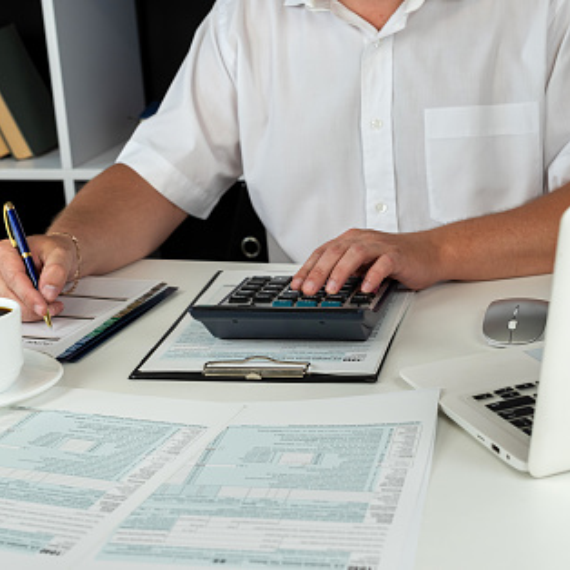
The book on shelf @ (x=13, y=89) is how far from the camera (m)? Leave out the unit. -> 2.64
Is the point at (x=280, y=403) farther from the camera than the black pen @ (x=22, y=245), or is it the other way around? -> black pen @ (x=22, y=245)
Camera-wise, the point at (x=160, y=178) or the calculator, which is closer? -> calculator
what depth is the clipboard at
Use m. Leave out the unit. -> 1.53
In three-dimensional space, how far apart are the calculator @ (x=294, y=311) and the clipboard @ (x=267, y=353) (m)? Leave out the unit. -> 0.05
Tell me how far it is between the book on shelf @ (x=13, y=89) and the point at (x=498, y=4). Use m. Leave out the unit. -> 0.95
